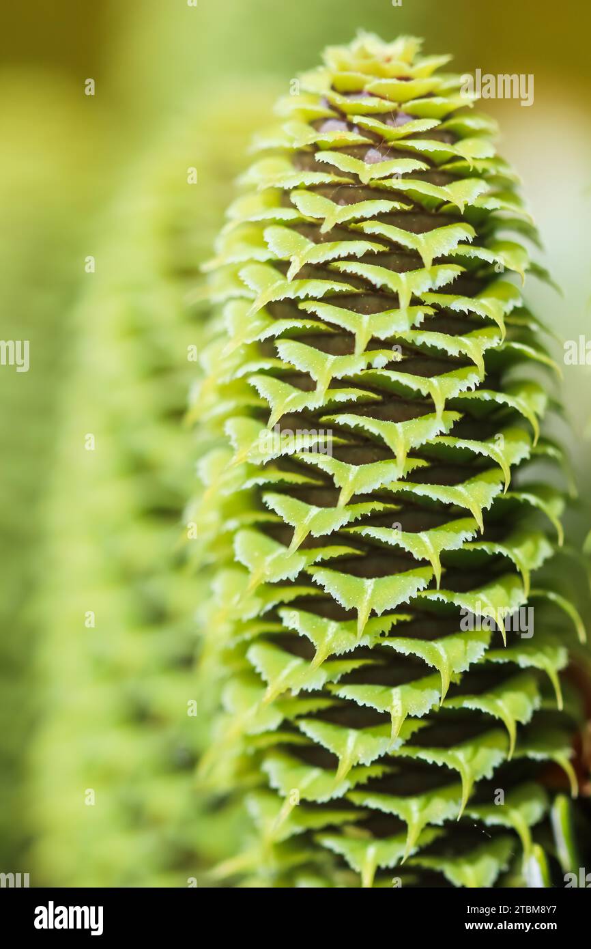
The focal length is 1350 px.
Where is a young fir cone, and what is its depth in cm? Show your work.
Location: (130, 544)
Edge pixels: (102, 885), (192, 111)
Size in pixels = √((192 - 102)² + (885 - 111)²) = 779 px
True size ≈ 5.8 cm
Depth = focal length · true size / size in pixels = 1350 · 5.8 / 779 = 10.1 cm
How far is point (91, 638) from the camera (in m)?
0.101
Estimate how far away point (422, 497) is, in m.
0.074
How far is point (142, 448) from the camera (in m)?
0.099
